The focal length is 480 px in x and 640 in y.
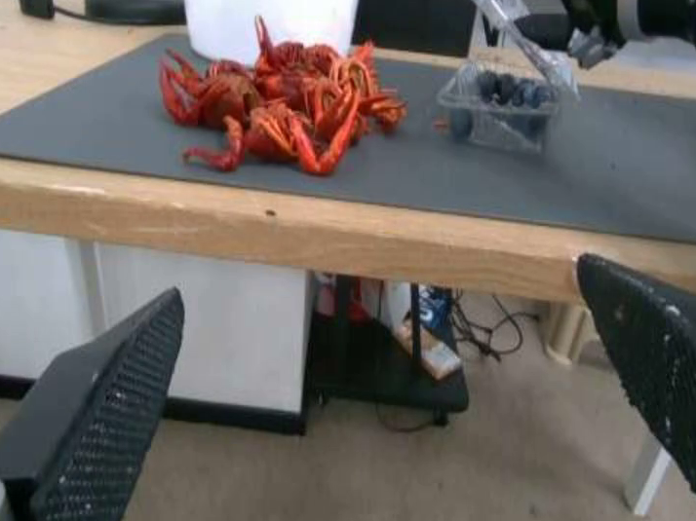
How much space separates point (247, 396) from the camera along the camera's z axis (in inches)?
46.23

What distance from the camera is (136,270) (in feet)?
3.51

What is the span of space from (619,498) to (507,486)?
27.4cm

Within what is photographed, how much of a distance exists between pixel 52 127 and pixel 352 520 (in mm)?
906

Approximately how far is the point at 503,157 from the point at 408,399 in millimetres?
919

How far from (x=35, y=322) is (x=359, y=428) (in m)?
0.83

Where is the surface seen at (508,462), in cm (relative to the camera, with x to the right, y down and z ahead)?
(40.4, 38.1, 120.7)

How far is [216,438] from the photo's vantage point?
117.0cm

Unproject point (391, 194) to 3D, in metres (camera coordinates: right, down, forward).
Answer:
(0.026, -0.030, 0.288)

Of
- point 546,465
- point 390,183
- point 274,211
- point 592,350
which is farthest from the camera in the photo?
point 592,350

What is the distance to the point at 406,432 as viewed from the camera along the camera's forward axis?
1.24 meters

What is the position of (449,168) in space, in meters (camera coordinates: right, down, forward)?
(0.072, -0.048, 0.334)

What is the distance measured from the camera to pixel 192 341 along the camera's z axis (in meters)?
1.12

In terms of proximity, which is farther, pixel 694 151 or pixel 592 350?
pixel 592 350

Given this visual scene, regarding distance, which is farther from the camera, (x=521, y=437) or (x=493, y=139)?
(x=521, y=437)

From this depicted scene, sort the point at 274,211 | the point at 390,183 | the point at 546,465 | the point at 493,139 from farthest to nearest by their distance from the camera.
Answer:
the point at 546,465 → the point at 493,139 → the point at 390,183 → the point at 274,211

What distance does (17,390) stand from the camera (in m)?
1.20

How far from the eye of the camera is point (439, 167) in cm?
33.2

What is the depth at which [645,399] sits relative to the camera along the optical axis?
10.0cm

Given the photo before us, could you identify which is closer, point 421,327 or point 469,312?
point 421,327

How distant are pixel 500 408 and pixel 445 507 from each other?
342 millimetres

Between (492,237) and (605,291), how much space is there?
0.502 ft

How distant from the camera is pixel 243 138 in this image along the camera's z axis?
29.4 cm
